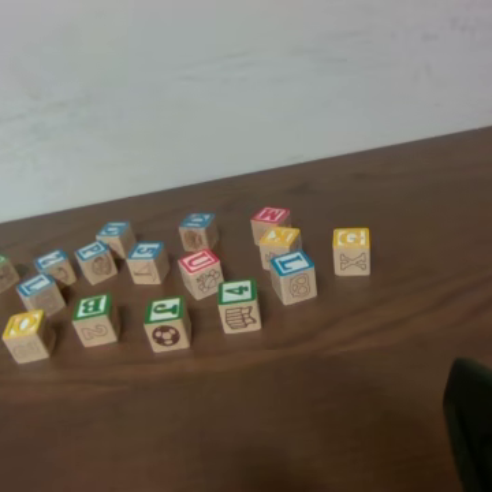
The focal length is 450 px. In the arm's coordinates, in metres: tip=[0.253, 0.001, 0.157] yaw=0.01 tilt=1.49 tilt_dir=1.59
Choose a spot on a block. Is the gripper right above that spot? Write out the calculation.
Block: at (293, 272)
Where the gripper would land: below the picture
Gap right in the picture ≈ 0.038 m
Gap up in the picture ≈ 0.235 m
Picture right, in the arm's axes = (cos(yaw), sin(yaw)) = (cos(0.01), sin(0.01)) = (1.000, 0.010)
Picture up, in the arm's axes = (-sin(yaw), cos(yaw)) = (-0.010, 1.000)
Move = gap right * picture right + gap up * picture up = 0.038 * (1.000, 0.010) + 0.235 * (-0.010, 1.000) = (0.036, 0.235) m
Goal = tip + move = (0.253, 0.001) + (0.036, 0.235) = (0.289, 0.236) m
Distance to move = sqrt(0.036^2 + 0.235^2) = 0.238 m
Lined up (within 0.02 m)? 0.238 >= 0.02, so no
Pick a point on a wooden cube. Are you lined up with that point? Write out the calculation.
Wooden cube: at (96, 313)
Where the gripper would land: below the picture
Gap right in the picture ≈ -0.124 m
Gap up in the picture ≈ 0.220 m
Picture right, in the arm's axes = (cos(yaw), sin(yaw)) = (cos(0.01), sin(0.01)) = (1.000, 0.010)
Picture up, in the arm's axes = (-sin(yaw), cos(yaw)) = (-0.010, 1.000)
Move = gap right * picture right + gap up * picture up = -0.124 * (1.000, 0.010) + 0.220 * (-0.010, 1.000) = (-0.126, 0.219) m
Goal = tip + move = (0.253, 0.001) + (-0.126, 0.219) = (0.127, 0.220) m
Distance to move = sqrt((-0.126)^2 + 0.219^2) = 0.253 m
Lined up (within 0.02 m)? 0.253 >= 0.02, so no
